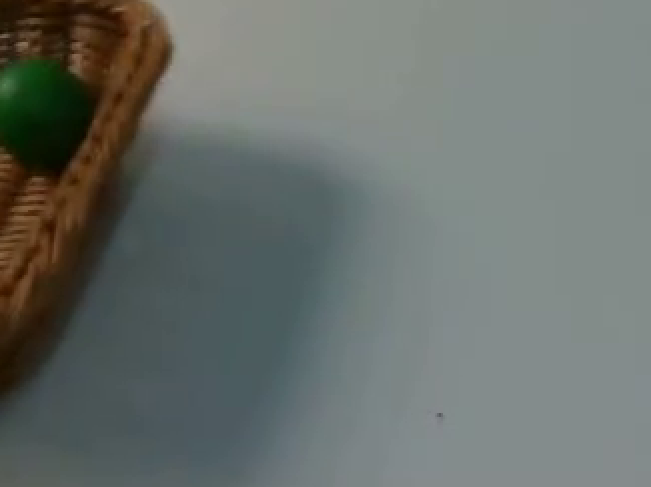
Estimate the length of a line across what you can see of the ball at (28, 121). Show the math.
Real span ≈ 4.1 cm
Opposite edges: (8, 150), (66, 70)
Span in the image = √((66 - 8)² + (150 - 70)²) = 99 px
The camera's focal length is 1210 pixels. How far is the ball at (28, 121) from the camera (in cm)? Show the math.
Depth = focal length · real span / span in the image = 1210 · 4.1 / 99 = 50.1 cm
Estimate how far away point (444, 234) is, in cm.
52.5
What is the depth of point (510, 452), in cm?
45.4
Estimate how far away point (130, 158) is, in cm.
54.7
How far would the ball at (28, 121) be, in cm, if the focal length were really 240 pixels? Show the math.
Depth = focal length · real span / span in the image = 240 · 4.1 / 99 = 9.9 cm
